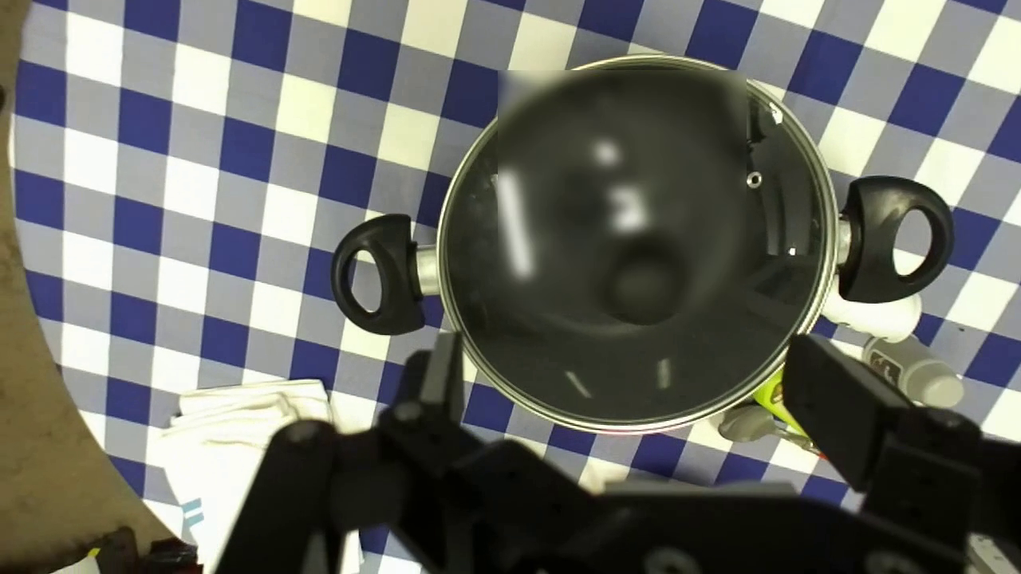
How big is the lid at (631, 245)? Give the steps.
Real size ≈ 24.4 cm
Edge pixels: (439, 237), (827, 255)
Size in pixels = √((827 - 439)² + (255 - 237)²) = 388 px
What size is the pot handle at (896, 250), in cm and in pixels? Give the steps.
Real size ≈ 7.7 cm
Edge pixels: (894, 300), (900, 178)
Size in pixels = √((900 - 894)² + (300 - 178)²) = 122 px
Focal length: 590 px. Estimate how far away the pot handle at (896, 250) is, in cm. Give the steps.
Distance from the camera = focal length · real size / size in pixels = 590 · 7.7 / 122 = 37.2 cm
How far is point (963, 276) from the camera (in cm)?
47.8
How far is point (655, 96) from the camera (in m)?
0.34
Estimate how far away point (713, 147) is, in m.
0.35
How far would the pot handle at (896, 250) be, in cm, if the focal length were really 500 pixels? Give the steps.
Distance from the camera = focal length · real size / size in pixels = 500 · 7.7 / 122 = 31.6 cm
